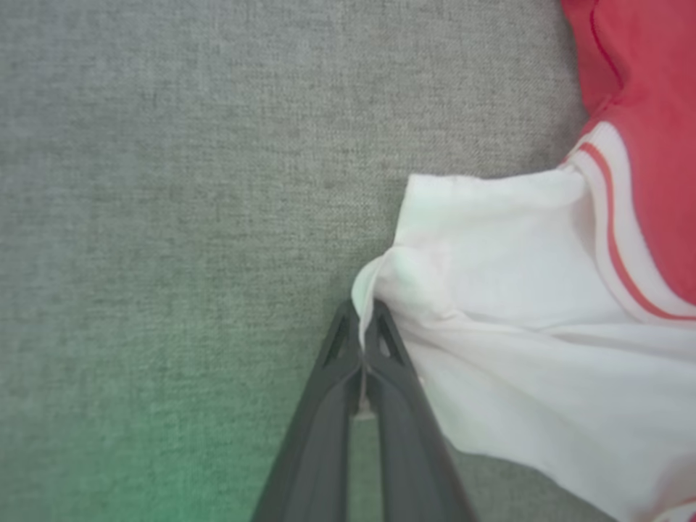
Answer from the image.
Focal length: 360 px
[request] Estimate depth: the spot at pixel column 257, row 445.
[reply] 9 centimeters
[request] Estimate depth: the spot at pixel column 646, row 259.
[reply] 10 centimeters
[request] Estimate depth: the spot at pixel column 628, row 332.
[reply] 11 centimeters
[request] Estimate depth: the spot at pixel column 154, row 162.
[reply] 9 centimeters
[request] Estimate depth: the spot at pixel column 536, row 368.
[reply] 10 centimeters
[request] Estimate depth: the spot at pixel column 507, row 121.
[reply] 10 centimeters
